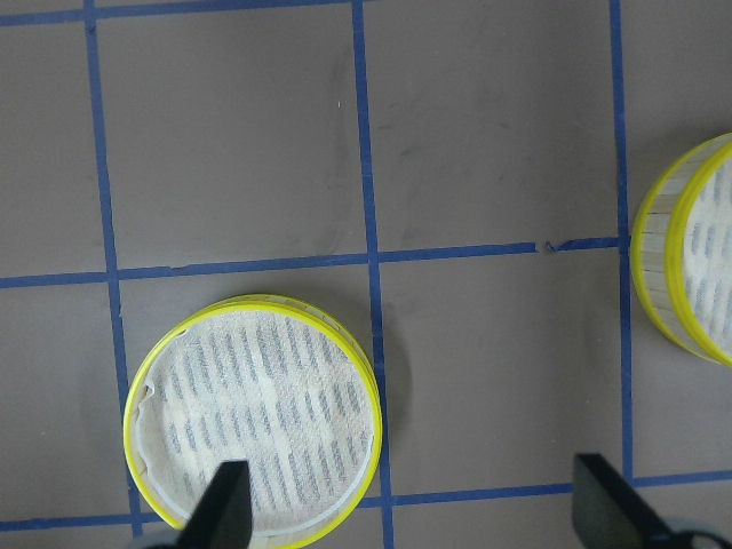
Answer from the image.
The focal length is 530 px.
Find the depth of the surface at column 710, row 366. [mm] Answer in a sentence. The surface at column 710, row 366 lies at roughly 514 mm from the camera.
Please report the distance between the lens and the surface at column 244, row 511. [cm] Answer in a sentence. The surface at column 244, row 511 appears at a camera distance of 13.8 cm.
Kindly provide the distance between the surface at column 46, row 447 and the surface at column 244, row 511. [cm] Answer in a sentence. The estimated distance from the surface at column 244, row 511 to the surface at column 46, row 447 is 47.5 cm.
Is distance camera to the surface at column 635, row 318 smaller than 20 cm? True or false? false
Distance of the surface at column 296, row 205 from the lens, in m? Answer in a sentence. The surface at column 296, row 205 is at a depth of 0.493 m.
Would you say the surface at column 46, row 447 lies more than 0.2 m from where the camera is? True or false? true
